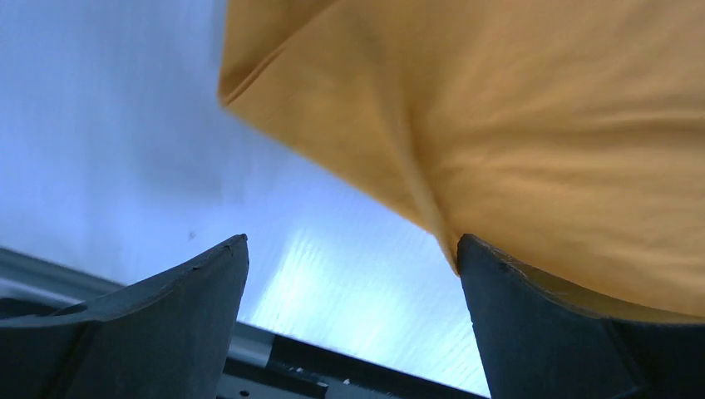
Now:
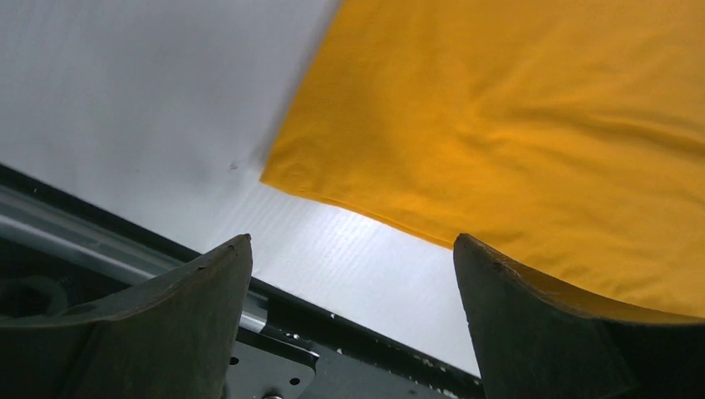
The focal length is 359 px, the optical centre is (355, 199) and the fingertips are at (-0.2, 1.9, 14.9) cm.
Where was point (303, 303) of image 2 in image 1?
[300, 339]
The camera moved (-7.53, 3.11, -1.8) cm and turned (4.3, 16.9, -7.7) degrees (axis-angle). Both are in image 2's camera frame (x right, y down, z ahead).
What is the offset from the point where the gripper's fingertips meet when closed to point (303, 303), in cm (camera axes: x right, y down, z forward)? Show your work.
Same point in image 1: (300, 339)
Lens distortion: small
Corrected for the turn = (300, 339) rotated by (-4.3, -16.9, 7.7) degrees = (155, 370)
Shift in x = 155 - 303 = -148 px
Pixels from centre = 155 - 355 = -200 px
Depth = (focal length · move right - pixels from centre · move ahead) / shift = (359 · (-7.53) - (-200) · (-1.8)) / (-148) = (-2703.27 - 360) / (-148) = -3063.27 / (-148) = 20.7 cm
Right of the camera = (x - centre x) · depth / focal length = (303 - 355) · 20.7 / 359 = -3.0 cm
Down from the camera = (y - centre y) · depth / focal length = (303 - 199) · 20.7 / 359 = 6.0 cm
From the fingertips = (right, down, depth) - fingertips = (-3.0, 6.0, 20.7) - (-0.2, 1.9, 14.9) = (-2.8, 4.1, 5.8) cm
Is that point where the fingertips would close? no
